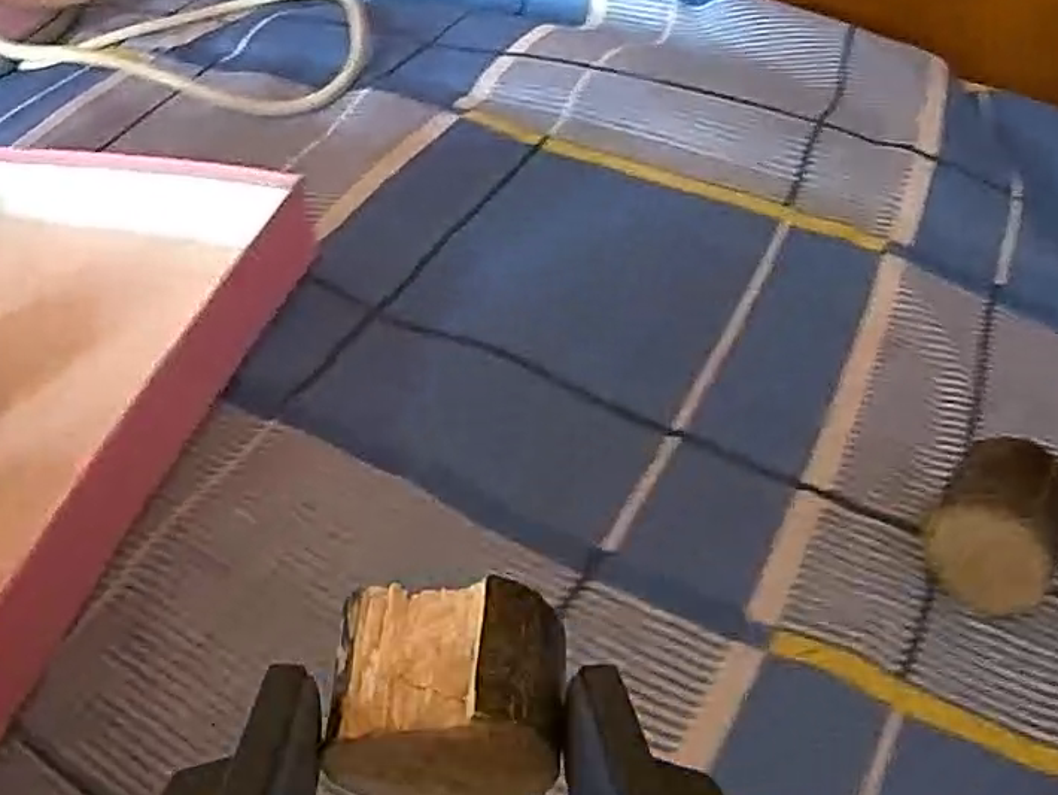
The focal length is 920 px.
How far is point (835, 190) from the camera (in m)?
0.294
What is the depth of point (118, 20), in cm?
46.0
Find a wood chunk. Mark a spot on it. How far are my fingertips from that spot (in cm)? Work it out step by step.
Where the fingertips would meet: pixel (447, 696), depth ≈ 12.9 cm
Wood chunk: pixel (446, 697), depth ≈ 11.4 cm
Ahead = object depth - fingertip depth = 11.4 - 12.9 = -1.5 cm
Right of the fingertips ≈ 0.0 cm
Down from the fingertips ≈ -0.4 cm
Distance = sqrt(ahead^2 + right^2 + down^2) = sqrt((-1.5)^2 + 0.0^2 + (-0.4)^2) = 1.6 cm
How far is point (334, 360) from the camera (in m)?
0.260
